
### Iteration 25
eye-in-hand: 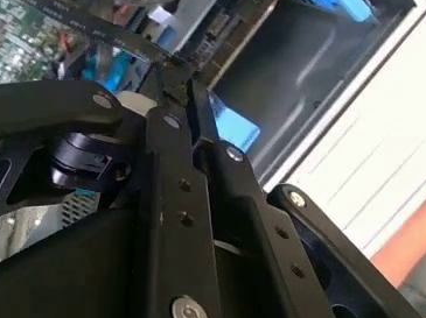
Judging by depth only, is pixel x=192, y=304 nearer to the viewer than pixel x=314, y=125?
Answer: yes
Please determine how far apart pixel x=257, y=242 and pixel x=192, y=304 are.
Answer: 2.7 centimeters
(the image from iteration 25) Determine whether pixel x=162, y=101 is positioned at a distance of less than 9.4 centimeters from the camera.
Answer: no
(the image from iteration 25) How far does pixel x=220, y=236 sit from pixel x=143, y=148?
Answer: 2.7 centimeters

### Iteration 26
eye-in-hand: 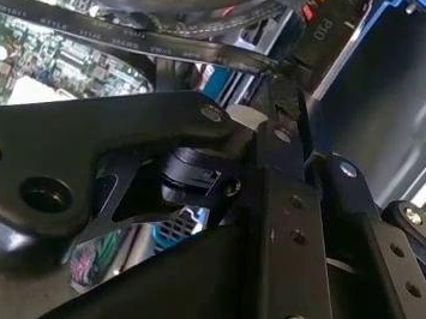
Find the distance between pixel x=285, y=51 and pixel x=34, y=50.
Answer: 19.8 centimeters
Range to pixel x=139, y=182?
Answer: 10.6 centimeters
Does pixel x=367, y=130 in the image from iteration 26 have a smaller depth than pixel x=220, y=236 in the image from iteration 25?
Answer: no
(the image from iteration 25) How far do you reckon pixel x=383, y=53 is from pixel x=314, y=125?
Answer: 4.3 centimeters
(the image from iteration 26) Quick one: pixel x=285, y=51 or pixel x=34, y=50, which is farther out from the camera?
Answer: pixel x=34, y=50
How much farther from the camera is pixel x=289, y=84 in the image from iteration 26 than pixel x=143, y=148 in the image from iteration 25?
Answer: 4.2 centimeters
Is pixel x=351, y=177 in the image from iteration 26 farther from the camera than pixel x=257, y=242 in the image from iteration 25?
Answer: yes
